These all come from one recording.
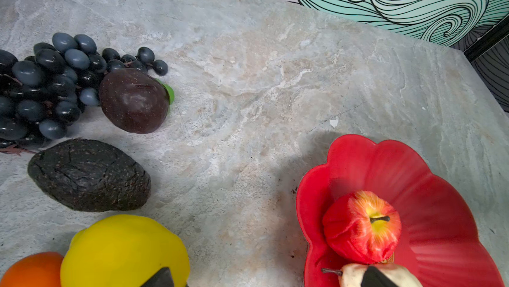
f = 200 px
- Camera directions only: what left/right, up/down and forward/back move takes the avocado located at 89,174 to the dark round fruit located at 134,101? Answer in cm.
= right: 0.9, up: 6.3, forward: 3.6
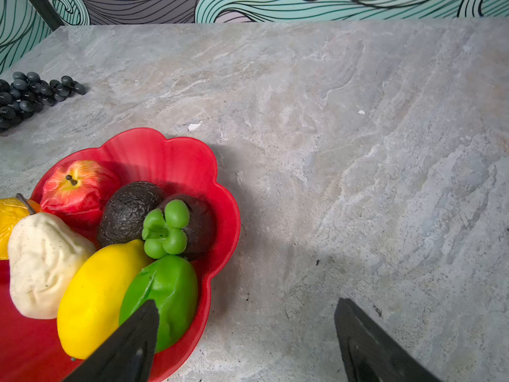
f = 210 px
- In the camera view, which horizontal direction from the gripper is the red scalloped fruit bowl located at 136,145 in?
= left
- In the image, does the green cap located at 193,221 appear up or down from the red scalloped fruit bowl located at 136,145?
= down
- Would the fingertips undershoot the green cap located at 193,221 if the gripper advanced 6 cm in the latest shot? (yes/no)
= Yes.
